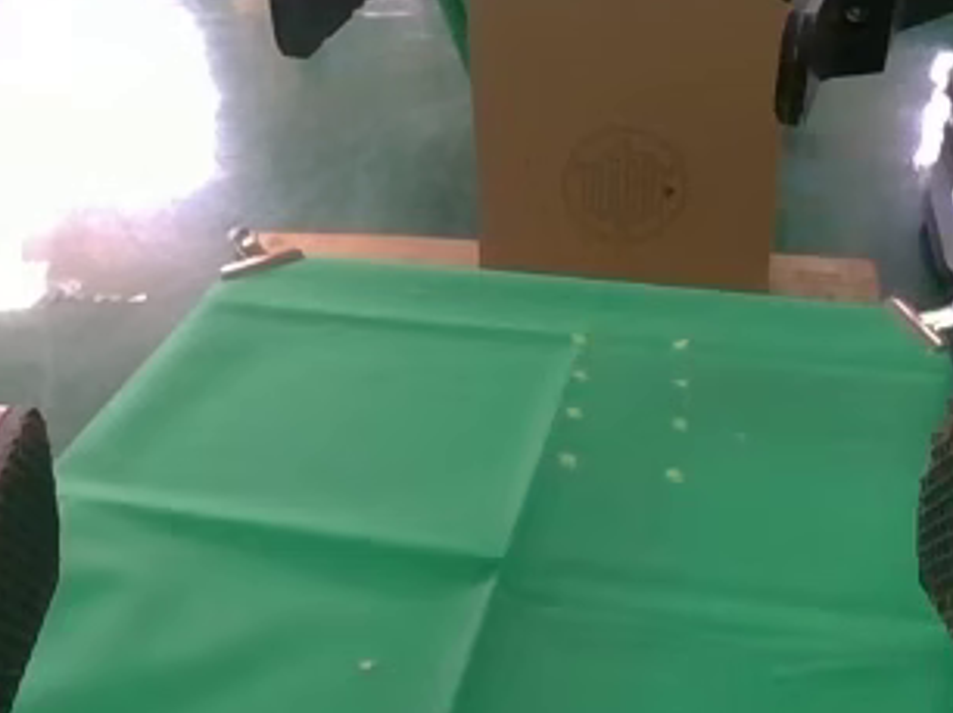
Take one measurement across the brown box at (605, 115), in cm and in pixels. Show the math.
Real span: about 37.9 cm
Opposite edges: (474, 105), (779, 130)
Span in pixels = sqrt((779 - 474)^2 + (130 - 105)^2) = 306 px
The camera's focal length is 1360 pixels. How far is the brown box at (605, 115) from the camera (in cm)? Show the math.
Depth = focal length * real span / span in pixels = 1360 * 37.9 / 306 = 168.4 cm
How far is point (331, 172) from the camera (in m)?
2.87
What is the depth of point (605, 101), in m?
1.69
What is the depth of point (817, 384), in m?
0.99
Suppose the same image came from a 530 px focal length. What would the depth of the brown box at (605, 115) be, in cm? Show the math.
Depth = focal length * real span / span in pixels = 530 * 37.9 / 306 = 65.6 cm
